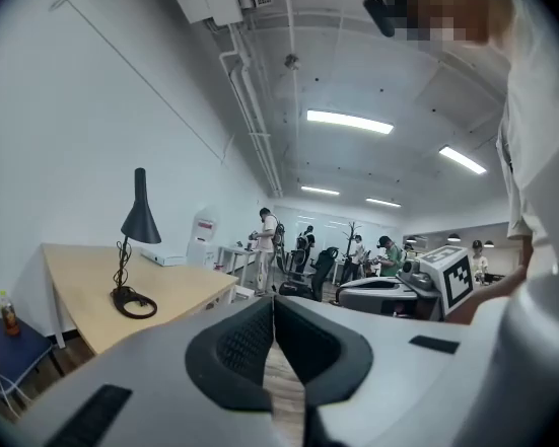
Going straight from the lamp at x=140, y=223 to the spot at x=389, y=206 covers 670cm.
The estimated depth of the spot at x=338, y=107 from the camera is 240cm.
Out of the lamp at x=140, y=223 and the spot at x=389, y=206, the one further from the camera is the spot at x=389, y=206.
The camera is separated from the spot at x=179, y=328 by 6cm.
In the comparison between the spot at x=177, y=230 and the spot at x=241, y=152, the closer to the camera is the spot at x=177, y=230.
Relative to the camera, the spot at x=309, y=194 sits at a depth of 551cm.
